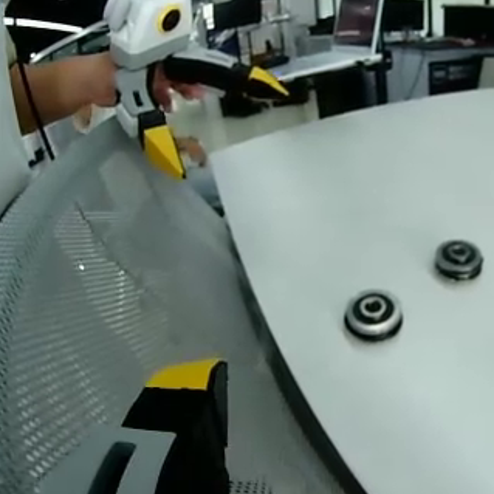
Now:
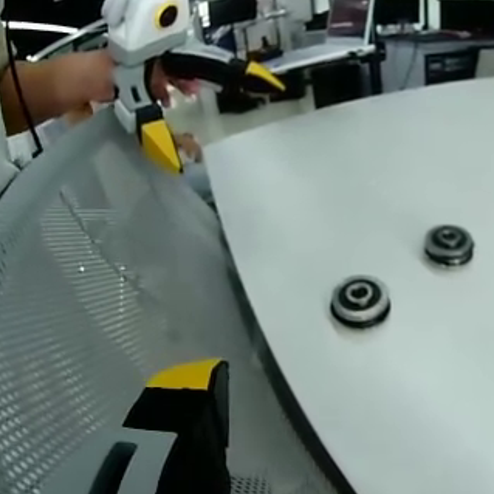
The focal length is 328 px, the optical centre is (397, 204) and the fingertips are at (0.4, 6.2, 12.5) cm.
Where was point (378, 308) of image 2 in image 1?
[391, 322]
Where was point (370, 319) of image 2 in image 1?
[383, 333]
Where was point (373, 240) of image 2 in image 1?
[381, 253]
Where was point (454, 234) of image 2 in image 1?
[464, 250]
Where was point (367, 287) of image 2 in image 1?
[381, 301]
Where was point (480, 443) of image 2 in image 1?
[487, 452]
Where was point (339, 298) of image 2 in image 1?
[353, 311]
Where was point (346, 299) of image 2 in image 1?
[360, 313]
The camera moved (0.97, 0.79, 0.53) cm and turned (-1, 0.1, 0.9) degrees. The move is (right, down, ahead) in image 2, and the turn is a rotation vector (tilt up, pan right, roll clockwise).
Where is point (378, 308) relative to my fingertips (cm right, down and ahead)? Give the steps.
Match in image 1: (391, 322)
Lens distortion: small
Corrected for the turn = (391, 322) rotated by (1, -0.1, -0.9) degrees = (392, 316)
Shift in x = 392 - 378 = 14 px
Pixels from centre = 392 - 397 = -5 px
Depth = (focal length * move right - pixels from centre * move ahead) / shift = (328 * 0.97 - (-5) * 0.53) / 14 = (318.16 - (-2.65)) / 14 = 320.81 / 14 = 22.9 cm
Right of the camera: about -1.3 cm
Down from the camera: about 7.5 cm
From the fingertips = (right, down, depth) - fingertips = (-1.3, 7.5, 22.9) - (0.4, 6.2, 12.5) = (-1.7, 1.3, 10.4) cm
Between the fingers? no
